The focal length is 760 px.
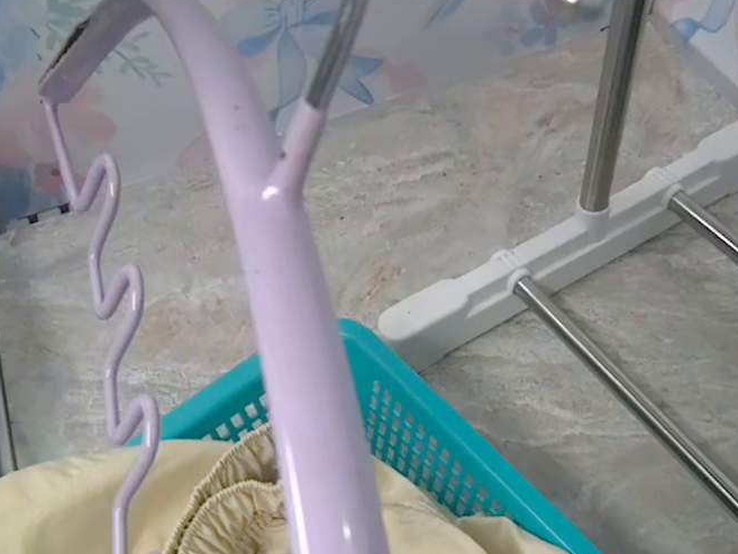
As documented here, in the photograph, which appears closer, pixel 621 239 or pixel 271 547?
pixel 271 547

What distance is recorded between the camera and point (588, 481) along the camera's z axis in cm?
50.7

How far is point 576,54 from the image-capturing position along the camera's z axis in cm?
82.6

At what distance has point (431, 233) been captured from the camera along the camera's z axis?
2.218 ft

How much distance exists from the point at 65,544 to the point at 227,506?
0.087 m

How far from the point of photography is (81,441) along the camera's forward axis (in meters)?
0.569

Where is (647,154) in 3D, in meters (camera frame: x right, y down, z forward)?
(0.262, -0.102, 0.723)

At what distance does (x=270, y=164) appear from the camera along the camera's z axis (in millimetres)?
108

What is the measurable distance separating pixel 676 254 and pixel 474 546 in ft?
1.278

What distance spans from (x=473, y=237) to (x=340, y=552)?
0.605m

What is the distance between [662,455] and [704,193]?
0.243m

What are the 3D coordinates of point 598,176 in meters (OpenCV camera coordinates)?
(0.173, -0.066, 0.577)

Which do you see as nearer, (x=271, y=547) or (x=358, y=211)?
(x=271, y=547)

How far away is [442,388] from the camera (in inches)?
22.40

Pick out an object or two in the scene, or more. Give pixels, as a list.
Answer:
- lilac hanger (327,501)

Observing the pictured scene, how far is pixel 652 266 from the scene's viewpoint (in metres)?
0.629

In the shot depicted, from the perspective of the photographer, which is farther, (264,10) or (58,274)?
(264,10)

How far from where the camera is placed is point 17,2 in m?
0.686
